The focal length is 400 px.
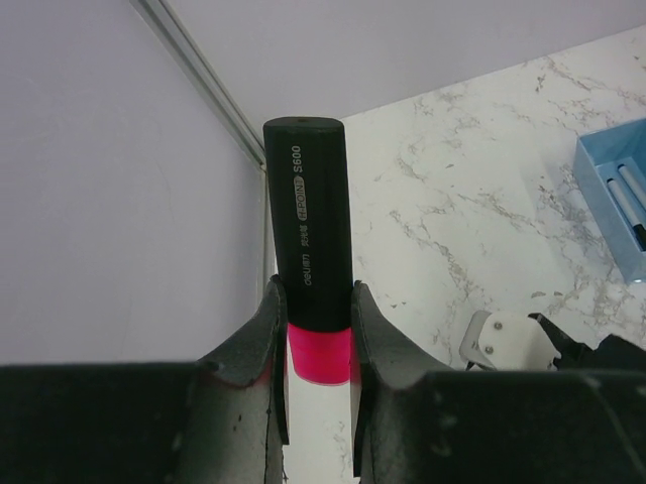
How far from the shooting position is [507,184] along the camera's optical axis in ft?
1.795

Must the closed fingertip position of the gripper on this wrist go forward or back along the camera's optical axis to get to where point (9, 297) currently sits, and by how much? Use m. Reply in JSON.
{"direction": "forward", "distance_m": 0.130}

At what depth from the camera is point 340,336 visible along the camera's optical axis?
0.453 feet

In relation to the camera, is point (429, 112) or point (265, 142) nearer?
point (265, 142)

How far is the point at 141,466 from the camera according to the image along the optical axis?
0.035 meters

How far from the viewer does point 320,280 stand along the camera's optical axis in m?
0.128

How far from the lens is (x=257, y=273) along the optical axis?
2.151ft

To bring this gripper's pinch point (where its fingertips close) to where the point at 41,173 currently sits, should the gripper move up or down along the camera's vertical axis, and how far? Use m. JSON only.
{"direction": "up", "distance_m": 0.077}

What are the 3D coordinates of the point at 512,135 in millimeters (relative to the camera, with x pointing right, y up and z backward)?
(272, 160, -582)

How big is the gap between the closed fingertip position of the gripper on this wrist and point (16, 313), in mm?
262

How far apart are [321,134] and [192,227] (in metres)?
0.445

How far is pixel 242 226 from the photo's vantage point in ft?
2.145

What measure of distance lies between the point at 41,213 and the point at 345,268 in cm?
30.5

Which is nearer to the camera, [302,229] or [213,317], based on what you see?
[302,229]

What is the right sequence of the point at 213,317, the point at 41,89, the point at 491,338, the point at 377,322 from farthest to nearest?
1. the point at 213,317
2. the point at 41,89
3. the point at 491,338
4. the point at 377,322

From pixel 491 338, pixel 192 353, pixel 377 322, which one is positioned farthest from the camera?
pixel 192 353

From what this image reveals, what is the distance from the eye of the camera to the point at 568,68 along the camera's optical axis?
0.607 metres

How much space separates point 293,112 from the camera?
705mm

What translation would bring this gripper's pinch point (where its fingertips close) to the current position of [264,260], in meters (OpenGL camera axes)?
(-0.105, -0.010, -0.516)

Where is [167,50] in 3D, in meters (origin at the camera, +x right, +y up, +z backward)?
(-0.226, 0.270, -0.548)

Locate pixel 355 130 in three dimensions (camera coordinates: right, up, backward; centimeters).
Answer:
(4.7, 19.9, -69.5)

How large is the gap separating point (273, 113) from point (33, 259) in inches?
19.12

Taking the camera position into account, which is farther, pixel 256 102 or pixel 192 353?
pixel 256 102

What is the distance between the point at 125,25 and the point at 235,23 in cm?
15.3

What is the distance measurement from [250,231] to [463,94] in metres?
0.424

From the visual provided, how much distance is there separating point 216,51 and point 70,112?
11.60 inches

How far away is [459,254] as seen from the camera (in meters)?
0.522
